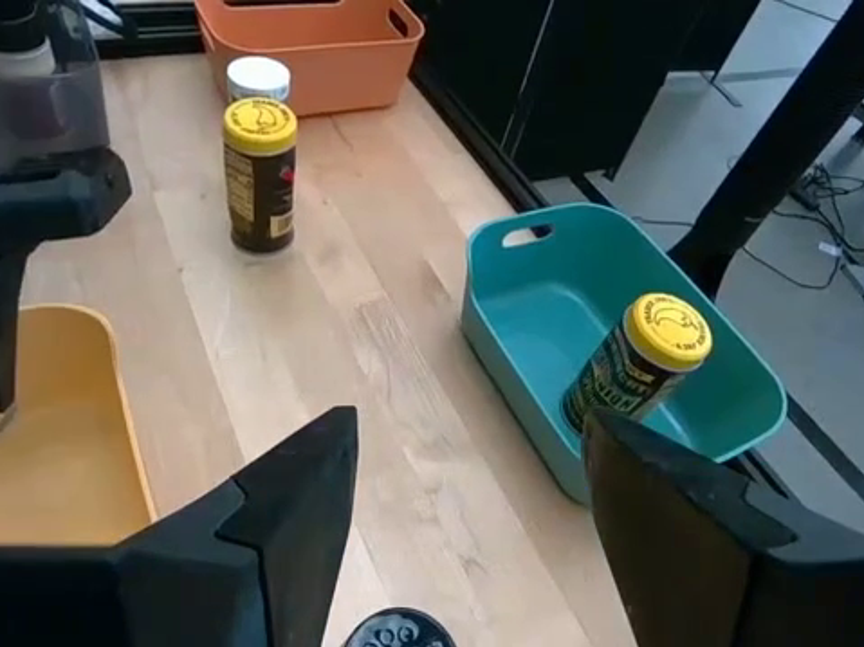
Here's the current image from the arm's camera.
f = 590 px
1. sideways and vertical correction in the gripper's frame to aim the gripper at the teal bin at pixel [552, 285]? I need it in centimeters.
right by 10.1; down by 8.0
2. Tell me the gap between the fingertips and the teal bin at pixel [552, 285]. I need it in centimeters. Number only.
38.5
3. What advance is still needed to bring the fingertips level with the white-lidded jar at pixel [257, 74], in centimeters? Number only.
36.1
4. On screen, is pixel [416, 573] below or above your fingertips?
Below
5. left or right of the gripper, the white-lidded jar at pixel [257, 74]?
left
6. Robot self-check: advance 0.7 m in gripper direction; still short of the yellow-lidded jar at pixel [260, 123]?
No
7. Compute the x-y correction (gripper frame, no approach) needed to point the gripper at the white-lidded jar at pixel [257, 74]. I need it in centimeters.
left by 12.6; up by 7.9
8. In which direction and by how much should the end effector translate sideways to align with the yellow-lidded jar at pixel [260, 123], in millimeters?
left by 113
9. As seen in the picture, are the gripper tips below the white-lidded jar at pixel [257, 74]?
Yes
